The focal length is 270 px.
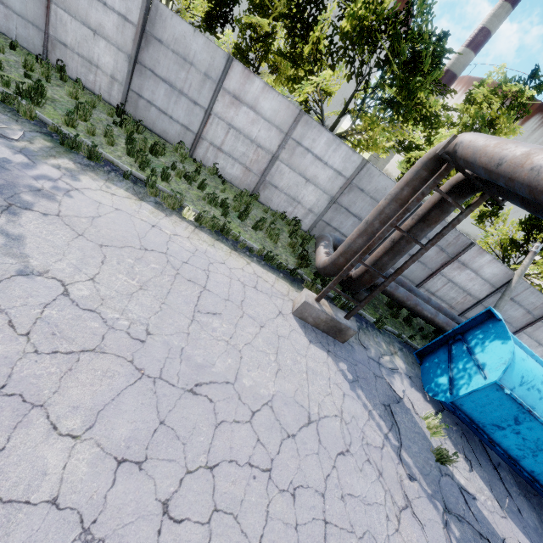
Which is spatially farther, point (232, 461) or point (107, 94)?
point (107, 94)

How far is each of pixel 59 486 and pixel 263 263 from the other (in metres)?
6.32

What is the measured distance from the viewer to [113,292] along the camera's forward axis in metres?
4.84

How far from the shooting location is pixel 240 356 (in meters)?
5.38

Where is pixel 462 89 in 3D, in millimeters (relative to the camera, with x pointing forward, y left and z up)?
(73312, -51662, 49142)

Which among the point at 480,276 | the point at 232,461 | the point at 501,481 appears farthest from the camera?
the point at 480,276

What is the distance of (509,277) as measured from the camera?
12039mm

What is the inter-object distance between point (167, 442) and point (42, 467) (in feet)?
4.33

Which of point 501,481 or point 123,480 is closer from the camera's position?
point 123,480

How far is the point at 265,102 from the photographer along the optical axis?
9.62 metres

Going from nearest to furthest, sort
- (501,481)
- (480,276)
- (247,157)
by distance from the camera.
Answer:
(501,481)
(247,157)
(480,276)

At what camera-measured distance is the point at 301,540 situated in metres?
3.76

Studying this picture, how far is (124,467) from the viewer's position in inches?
129

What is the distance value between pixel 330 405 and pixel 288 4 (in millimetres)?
13646

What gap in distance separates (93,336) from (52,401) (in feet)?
3.30

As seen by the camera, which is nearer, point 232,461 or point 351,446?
point 232,461

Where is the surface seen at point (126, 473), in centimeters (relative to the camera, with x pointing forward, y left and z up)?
(325, 173, -241)

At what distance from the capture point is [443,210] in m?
6.07

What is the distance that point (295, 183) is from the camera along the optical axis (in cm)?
1100

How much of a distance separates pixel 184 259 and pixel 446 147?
19.2 feet

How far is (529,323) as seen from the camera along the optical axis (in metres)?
13.2

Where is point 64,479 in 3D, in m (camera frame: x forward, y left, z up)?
(2.94, 2.24, -2.26)

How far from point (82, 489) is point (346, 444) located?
4345 mm
